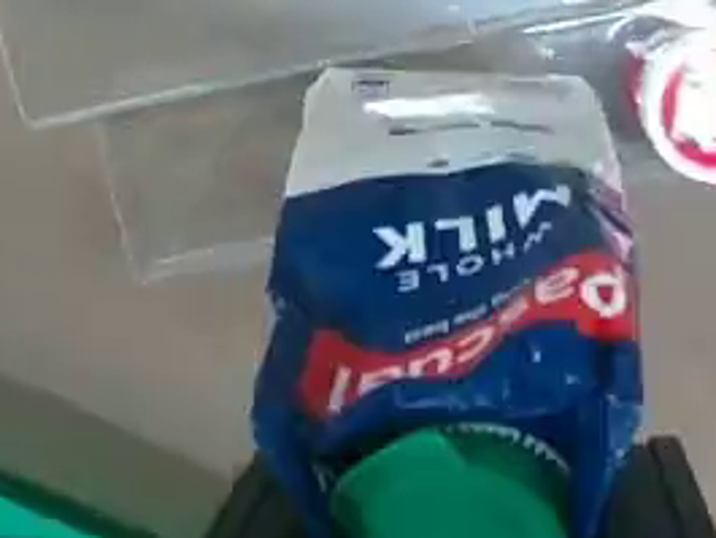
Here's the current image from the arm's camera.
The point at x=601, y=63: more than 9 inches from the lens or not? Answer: yes
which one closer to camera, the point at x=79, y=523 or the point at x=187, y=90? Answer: point at x=187, y=90
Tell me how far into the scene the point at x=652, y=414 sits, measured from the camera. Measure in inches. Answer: 20.2
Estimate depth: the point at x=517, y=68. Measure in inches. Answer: 18.3
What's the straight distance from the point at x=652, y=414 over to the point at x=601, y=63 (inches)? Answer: 7.0
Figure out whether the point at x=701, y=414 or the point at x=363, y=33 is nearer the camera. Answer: point at x=363, y=33
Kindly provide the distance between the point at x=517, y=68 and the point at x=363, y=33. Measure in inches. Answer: 4.1
